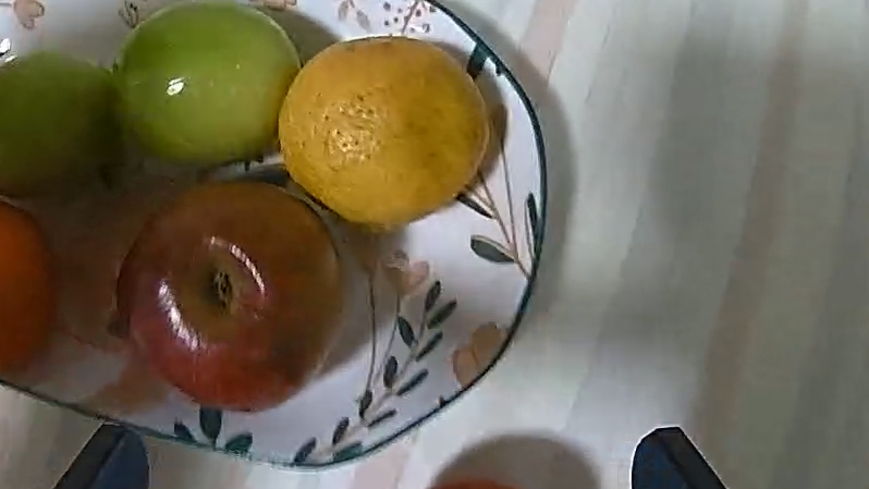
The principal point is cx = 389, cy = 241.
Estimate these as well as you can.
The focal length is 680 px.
where is the yellow citrus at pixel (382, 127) relative to the camera? answer as x, y, z in inches, using x right, y down, z forward.
(-0.1, -1.3, 6.8)

